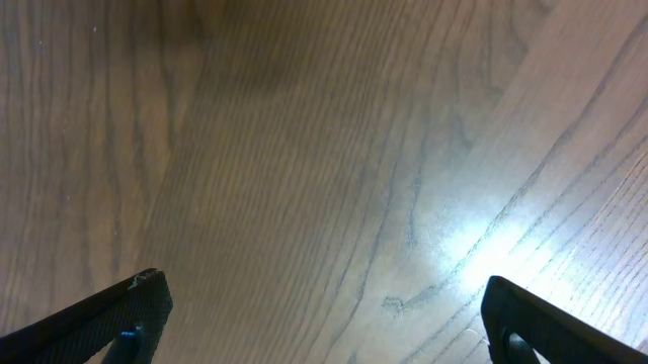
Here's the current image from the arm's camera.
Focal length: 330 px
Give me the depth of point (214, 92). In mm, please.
212 millimetres
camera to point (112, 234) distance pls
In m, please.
0.242 metres
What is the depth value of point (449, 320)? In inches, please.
9.6 inches
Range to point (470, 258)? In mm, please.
231 millimetres
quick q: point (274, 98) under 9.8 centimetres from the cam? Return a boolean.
false
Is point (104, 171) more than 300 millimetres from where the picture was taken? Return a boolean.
false
